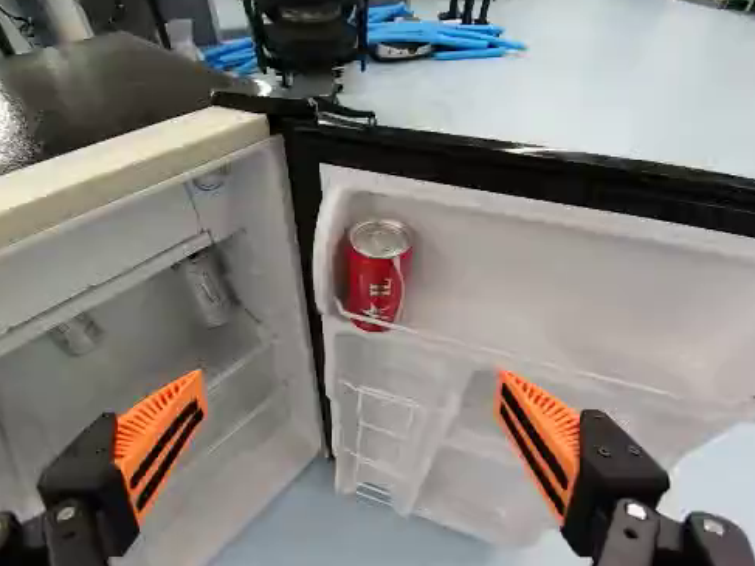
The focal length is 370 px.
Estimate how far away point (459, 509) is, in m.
0.728
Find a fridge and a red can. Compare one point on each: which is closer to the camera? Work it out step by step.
Fridge: pixel (8, 168), depth ~ 25.5 cm
Red can: pixel (379, 273), depth ~ 31.0 cm
Compare the depths: 25.5 < 31.0
Closer to the camera: fridge
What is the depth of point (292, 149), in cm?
32.6
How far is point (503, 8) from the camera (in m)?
4.014
